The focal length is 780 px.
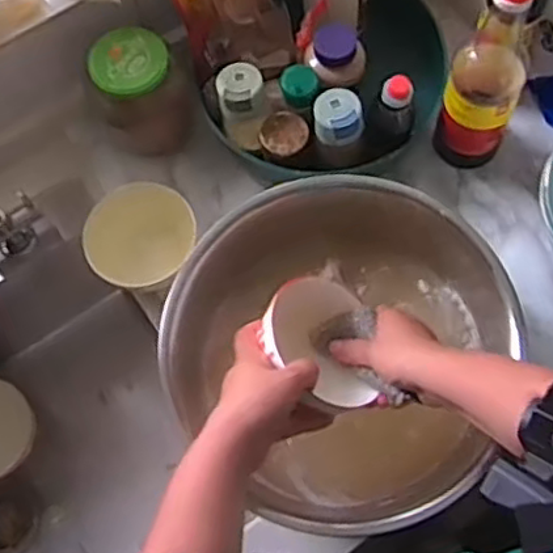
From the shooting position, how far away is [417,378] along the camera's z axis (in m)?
0.639

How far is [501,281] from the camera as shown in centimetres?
73.4

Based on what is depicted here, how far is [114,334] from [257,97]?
0.405 metres

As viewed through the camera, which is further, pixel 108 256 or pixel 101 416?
pixel 101 416

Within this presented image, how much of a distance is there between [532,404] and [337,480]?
292mm

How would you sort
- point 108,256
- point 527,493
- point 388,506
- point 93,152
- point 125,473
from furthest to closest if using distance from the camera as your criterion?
point 125,473 → point 93,152 → point 108,256 → point 388,506 → point 527,493

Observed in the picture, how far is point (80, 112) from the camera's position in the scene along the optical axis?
92.8 centimetres

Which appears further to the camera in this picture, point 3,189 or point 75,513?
point 75,513

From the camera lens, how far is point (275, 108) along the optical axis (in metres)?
0.839

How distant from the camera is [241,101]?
2.628 feet

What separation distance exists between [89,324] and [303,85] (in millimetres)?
444

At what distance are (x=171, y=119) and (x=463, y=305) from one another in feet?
1.281

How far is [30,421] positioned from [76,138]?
1.159 ft

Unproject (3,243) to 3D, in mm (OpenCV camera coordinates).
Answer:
(-304, -37, 876)

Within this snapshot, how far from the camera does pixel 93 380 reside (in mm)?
1040

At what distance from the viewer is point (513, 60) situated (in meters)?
0.766

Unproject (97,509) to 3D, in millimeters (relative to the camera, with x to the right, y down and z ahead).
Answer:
(-227, 296, 1008)

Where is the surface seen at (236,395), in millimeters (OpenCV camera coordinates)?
(-31, 91, 606)

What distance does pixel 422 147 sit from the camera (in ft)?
2.980

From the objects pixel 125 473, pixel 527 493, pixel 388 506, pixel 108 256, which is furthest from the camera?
pixel 125 473

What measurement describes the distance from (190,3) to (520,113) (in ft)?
1.375

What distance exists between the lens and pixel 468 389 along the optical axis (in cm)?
60.0
